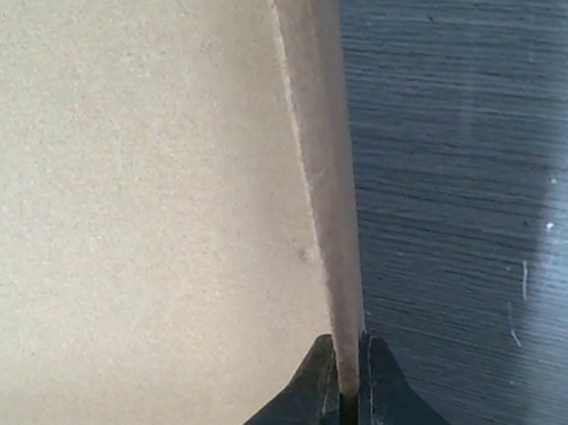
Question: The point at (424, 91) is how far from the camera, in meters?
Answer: around 0.229 m

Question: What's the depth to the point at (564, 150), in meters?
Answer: around 0.209 m

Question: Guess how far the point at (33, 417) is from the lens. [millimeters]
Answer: around 198 mm

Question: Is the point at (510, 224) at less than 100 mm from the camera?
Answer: no

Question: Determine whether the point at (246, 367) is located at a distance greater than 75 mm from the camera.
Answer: yes

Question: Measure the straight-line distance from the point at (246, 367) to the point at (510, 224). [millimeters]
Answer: around 117 mm

